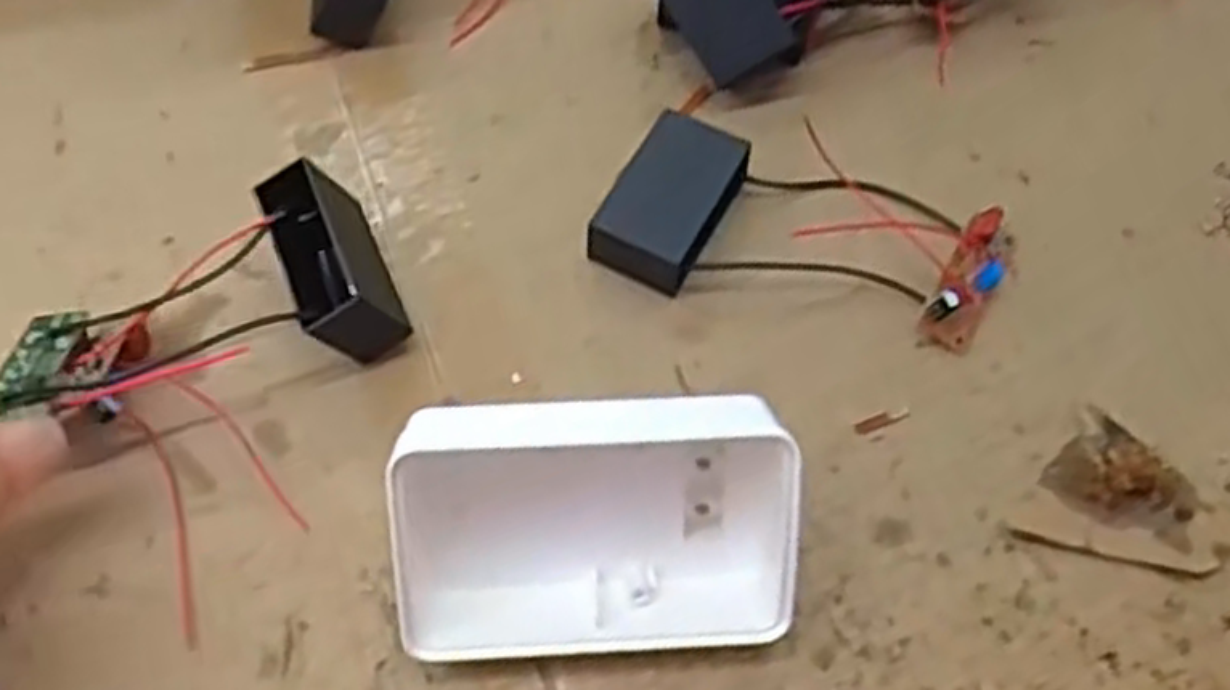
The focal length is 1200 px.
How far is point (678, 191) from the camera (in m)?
0.337
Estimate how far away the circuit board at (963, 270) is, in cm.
34.0
